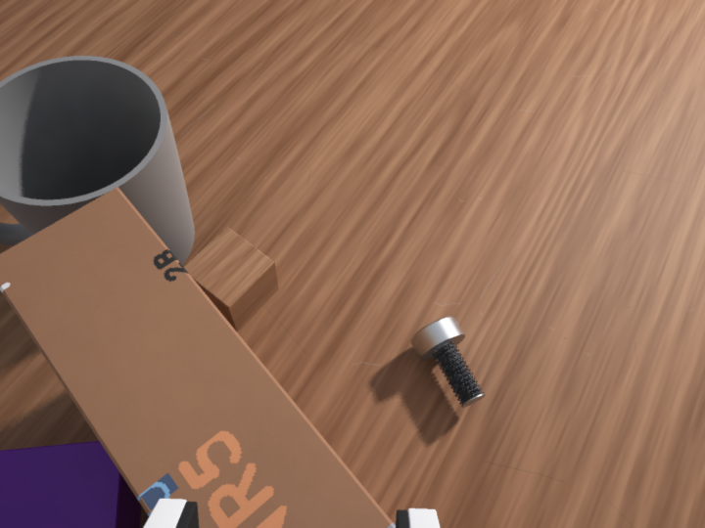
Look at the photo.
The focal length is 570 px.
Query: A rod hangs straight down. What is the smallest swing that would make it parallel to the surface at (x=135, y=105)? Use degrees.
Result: 3 degrees
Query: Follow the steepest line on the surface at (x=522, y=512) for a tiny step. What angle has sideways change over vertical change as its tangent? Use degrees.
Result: 90 degrees
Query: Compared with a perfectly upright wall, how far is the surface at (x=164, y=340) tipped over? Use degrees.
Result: 90 degrees
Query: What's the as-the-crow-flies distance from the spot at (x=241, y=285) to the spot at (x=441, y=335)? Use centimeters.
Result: 8.8 centimetres
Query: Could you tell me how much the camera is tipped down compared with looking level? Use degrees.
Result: 62 degrees
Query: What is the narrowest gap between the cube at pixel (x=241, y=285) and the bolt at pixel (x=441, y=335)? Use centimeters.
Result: 6.8 centimetres
